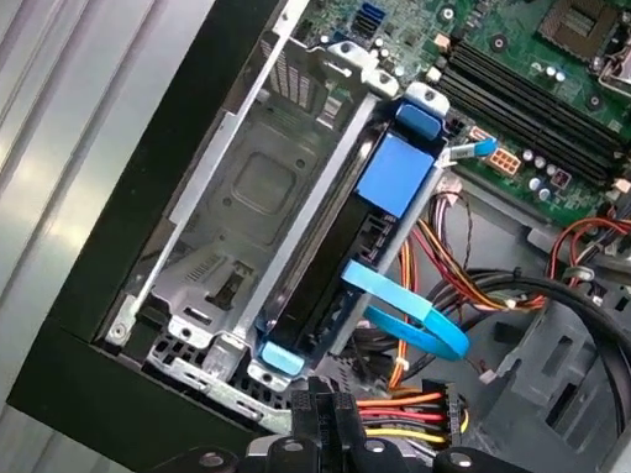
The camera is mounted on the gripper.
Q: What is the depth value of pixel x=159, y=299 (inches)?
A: Close to 7.4 inches.
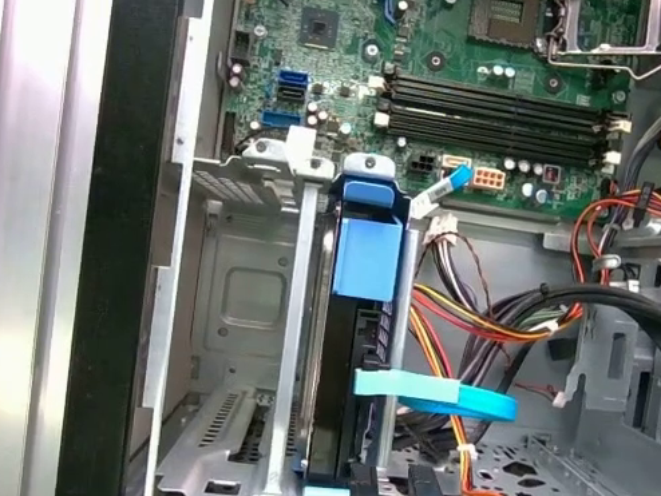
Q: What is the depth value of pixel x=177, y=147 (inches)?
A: Close to 6.6 inches.
